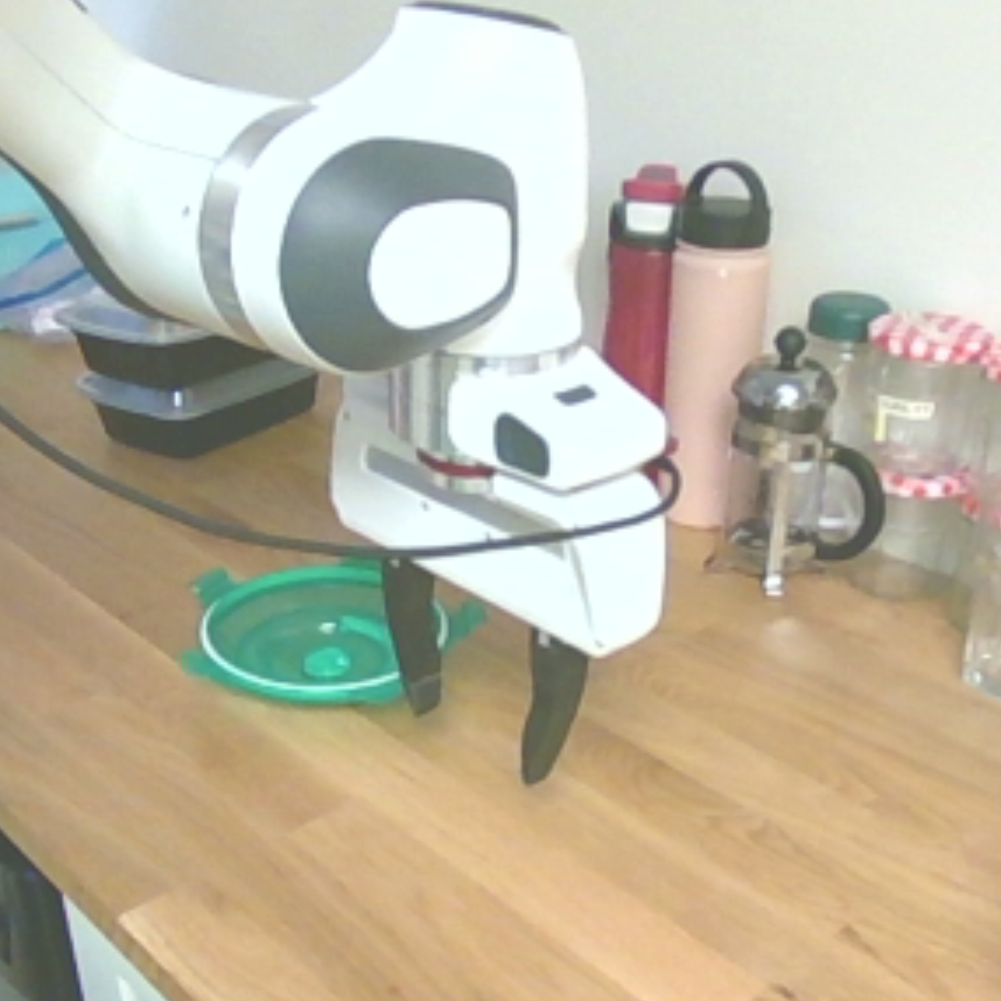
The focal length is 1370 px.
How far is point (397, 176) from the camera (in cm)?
47.9
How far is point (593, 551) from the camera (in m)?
0.58
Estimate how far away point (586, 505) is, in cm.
57.1
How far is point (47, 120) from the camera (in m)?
0.50
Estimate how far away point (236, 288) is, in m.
0.50
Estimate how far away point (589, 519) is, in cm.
57.1
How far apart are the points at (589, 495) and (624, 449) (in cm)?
2.4
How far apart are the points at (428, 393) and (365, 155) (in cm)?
12.8
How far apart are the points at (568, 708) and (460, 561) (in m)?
0.09
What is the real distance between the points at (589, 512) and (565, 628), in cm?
6.5
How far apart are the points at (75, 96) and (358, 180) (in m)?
0.12
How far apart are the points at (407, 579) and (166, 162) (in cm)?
25.1
